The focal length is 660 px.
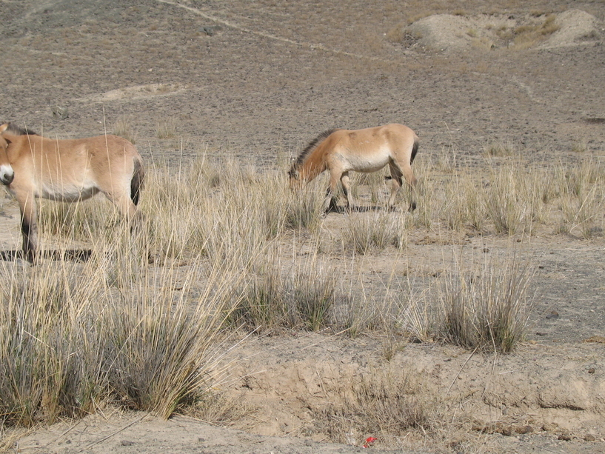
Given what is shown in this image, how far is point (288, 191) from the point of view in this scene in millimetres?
9682

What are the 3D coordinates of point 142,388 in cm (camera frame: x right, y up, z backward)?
(-97, -98, -398)

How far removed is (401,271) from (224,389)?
10.1 ft

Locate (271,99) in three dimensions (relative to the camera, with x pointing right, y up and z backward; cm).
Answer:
(-111, 453, -2325)

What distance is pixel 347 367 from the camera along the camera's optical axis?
185 inches

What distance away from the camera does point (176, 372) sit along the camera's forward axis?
405cm

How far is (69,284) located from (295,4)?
3604 centimetres

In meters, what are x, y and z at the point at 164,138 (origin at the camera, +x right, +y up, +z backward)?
(-3.72, 2.40, -17.59)

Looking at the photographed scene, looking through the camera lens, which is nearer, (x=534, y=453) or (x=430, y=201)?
(x=534, y=453)

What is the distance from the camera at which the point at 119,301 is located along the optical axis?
14.9 feet

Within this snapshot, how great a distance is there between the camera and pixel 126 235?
5.31m

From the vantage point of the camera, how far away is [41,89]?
25.0m

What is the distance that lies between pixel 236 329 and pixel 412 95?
18.4 metres

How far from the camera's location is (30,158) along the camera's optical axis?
7.12 meters

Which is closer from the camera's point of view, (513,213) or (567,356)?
(567,356)

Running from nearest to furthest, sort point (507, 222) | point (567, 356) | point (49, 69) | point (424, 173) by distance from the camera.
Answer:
point (567, 356), point (507, 222), point (424, 173), point (49, 69)

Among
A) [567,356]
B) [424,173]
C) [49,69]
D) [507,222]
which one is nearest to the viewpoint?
[567,356]

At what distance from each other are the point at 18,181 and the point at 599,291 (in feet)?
19.9

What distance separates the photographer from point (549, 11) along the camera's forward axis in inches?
1373

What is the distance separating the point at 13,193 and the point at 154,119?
1371 centimetres

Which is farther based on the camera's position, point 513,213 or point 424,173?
point 424,173

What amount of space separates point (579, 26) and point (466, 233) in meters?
26.3

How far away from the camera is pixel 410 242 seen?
331 inches
